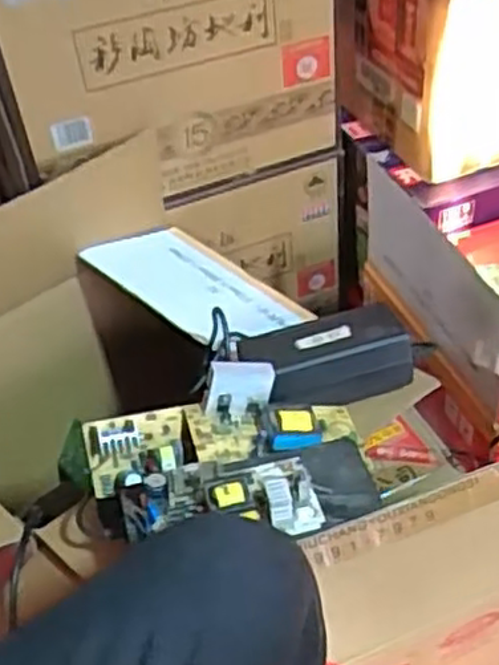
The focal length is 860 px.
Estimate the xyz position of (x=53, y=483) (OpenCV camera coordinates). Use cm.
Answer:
(-24.2, 19.1, 107.9)

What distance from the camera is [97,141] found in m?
0.97

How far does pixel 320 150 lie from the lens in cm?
110.3

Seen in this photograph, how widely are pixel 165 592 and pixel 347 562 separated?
183 mm

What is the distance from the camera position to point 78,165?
0.97 m

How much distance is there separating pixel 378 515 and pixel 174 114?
570mm

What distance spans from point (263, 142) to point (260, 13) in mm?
148

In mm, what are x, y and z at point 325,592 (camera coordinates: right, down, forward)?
(55, 189, 604)

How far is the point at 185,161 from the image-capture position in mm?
1040

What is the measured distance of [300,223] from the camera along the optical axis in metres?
1.16

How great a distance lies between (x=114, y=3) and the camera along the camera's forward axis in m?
0.90

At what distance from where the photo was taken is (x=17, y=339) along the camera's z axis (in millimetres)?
985

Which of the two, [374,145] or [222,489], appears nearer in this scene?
[222,489]

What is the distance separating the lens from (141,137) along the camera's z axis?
99.5 cm

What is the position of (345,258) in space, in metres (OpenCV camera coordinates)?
(0.138, -0.103, 1.229)

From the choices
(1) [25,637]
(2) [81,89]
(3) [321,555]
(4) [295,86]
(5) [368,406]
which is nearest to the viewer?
(1) [25,637]

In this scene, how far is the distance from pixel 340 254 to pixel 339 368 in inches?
19.02

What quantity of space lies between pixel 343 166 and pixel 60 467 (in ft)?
1.72

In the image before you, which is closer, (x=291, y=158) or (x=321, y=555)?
(x=321, y=555)

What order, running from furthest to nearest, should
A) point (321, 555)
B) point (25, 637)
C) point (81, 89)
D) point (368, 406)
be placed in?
1. point (81, 89)
2. point (368, 406)
3. point (321, 555)
4. point (25, 637)

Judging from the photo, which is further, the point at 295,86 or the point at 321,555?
the point at 295,86

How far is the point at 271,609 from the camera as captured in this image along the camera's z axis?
47.6 centimetres

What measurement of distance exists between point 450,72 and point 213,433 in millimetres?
495
